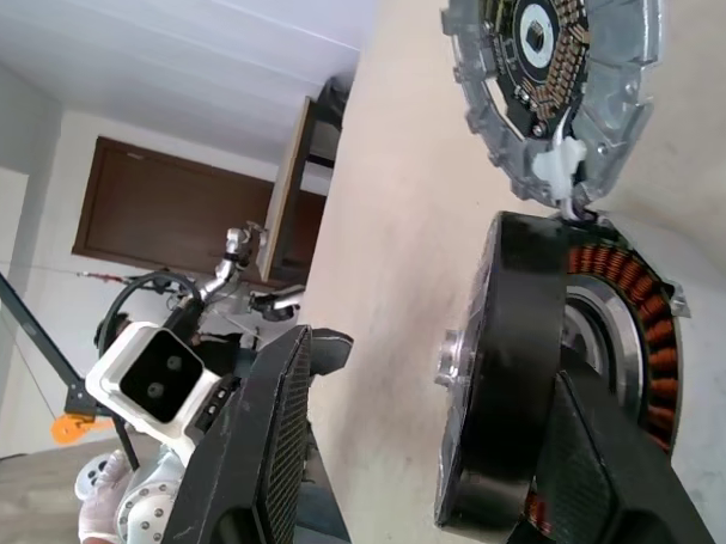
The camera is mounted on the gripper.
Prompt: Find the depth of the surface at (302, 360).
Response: 89 mm.

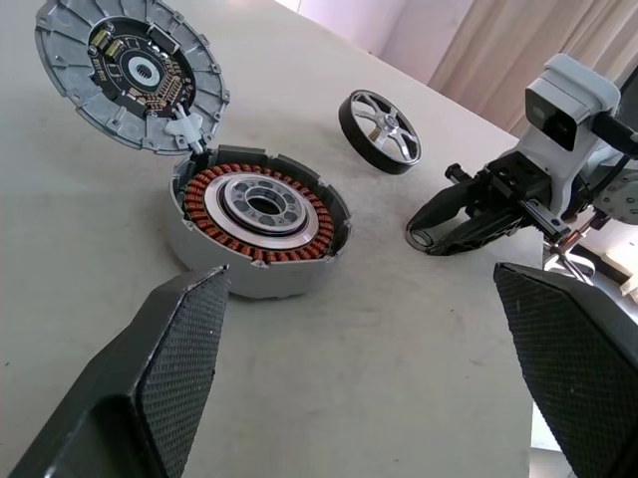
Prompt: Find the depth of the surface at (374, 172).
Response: 331 mm.

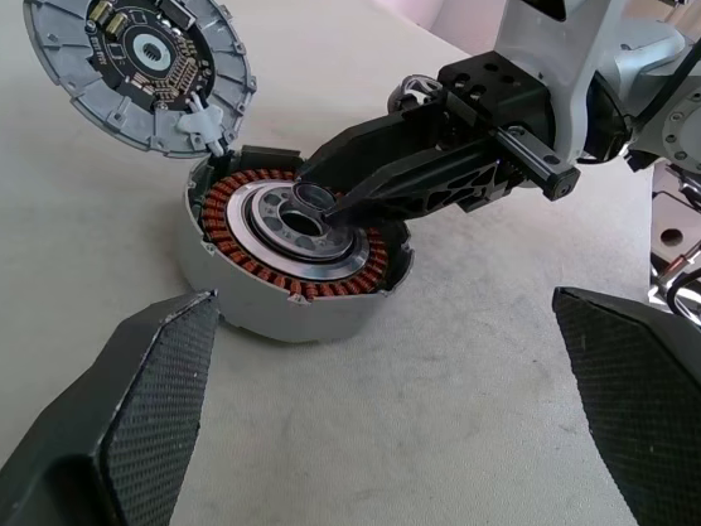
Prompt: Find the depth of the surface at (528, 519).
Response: 164 mm.

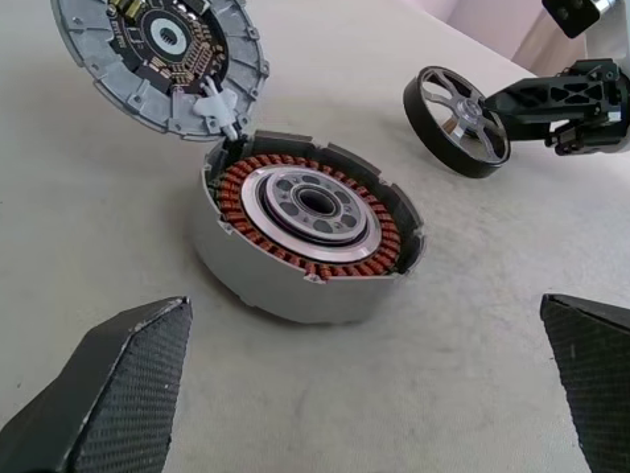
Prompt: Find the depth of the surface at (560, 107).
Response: 346 mm.

